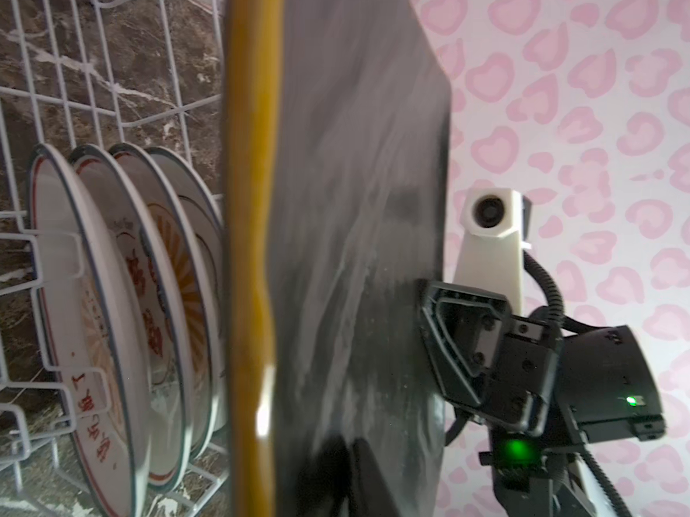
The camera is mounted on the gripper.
Give me the range from the camera to point (93, 125).
A: 59.8 cm B: 106.6 cm C: 33.5 cm D: 18.8 cm
Answer: C
Point (482, 116) or point (62, 346), farther from camera?
A: point (62, 346) B: point (482, 116)
Answer: B
Work out how far point (656, 298) is from the camera's viewpoint.
A: 67.0 cm B: 31.6 cm
Answer: A
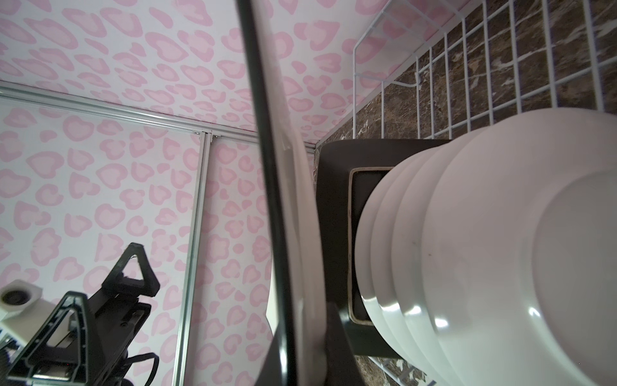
Give me the range from the camera to point (190, 38).
A: 81.0 cm B: 43.0 cm C: 152.4 cm
Answer: B
Point (402, 57) or point (54, 257), farther from camera?
A: point (402, 57) B: point (54, 257)
Answer: B
Work out how far point (530, 67) is from the camera's viewpoint.
A: 23.9 cm B: 15.4 cm
Answer: A
